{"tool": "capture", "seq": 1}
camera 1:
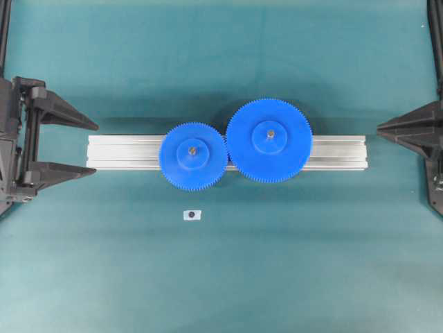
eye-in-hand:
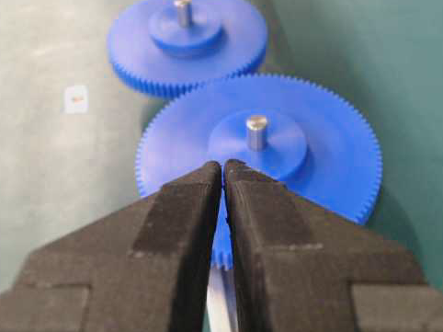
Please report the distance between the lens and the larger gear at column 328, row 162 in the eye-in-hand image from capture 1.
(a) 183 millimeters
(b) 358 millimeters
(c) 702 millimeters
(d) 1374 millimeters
b

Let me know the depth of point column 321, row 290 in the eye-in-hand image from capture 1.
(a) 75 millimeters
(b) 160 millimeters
a

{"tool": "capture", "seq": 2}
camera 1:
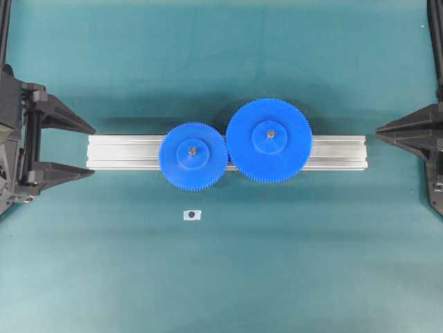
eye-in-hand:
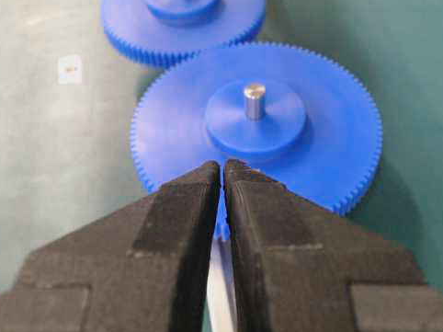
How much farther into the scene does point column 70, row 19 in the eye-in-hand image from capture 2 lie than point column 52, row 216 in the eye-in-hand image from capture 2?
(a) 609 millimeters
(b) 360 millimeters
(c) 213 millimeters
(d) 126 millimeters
d

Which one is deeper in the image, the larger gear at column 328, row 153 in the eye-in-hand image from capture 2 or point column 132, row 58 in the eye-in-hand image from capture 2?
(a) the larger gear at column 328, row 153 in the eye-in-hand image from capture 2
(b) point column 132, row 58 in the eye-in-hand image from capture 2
b

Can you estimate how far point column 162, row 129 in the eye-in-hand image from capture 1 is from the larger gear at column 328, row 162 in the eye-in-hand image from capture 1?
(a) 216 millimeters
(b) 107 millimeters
b

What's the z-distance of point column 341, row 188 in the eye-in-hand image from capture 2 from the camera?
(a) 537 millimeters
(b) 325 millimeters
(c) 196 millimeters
b

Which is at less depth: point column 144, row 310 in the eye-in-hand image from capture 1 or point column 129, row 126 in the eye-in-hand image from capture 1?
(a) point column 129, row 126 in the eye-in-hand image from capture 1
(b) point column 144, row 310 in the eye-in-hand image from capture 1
b

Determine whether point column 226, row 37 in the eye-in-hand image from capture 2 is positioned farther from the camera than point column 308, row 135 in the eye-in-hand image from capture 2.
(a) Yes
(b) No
a

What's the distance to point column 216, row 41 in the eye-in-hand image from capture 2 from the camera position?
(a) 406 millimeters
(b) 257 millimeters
a

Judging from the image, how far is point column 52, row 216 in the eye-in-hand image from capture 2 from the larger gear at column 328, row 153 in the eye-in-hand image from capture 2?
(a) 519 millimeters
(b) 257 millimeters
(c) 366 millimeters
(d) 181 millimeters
d

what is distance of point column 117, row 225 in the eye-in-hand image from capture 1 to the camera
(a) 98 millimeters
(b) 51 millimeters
a

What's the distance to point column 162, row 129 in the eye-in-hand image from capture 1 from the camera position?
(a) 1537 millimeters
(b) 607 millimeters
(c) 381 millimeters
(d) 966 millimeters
c

